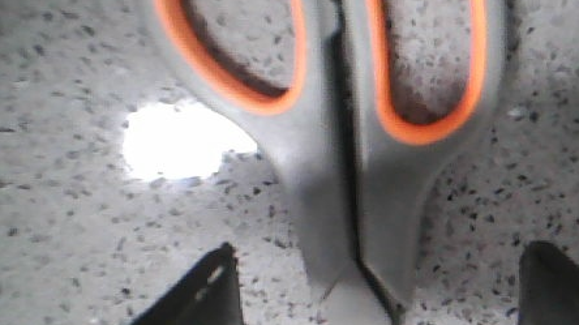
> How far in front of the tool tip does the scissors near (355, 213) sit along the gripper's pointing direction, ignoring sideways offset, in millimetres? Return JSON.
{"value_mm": 31}
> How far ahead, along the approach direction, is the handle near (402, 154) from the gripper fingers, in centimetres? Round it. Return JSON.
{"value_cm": 3}
